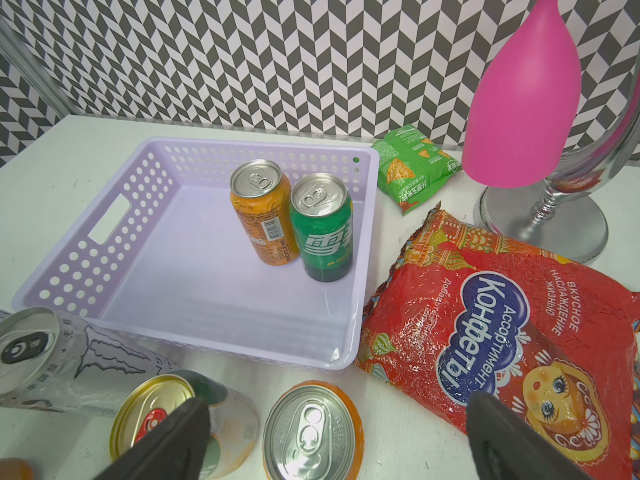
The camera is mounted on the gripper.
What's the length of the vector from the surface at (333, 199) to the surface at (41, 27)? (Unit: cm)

65.1

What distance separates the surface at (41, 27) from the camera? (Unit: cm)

50.4

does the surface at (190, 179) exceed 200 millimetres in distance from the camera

Yes.

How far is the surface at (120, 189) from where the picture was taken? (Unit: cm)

37.5

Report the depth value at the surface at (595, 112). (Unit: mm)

378

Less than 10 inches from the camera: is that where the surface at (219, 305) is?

No.

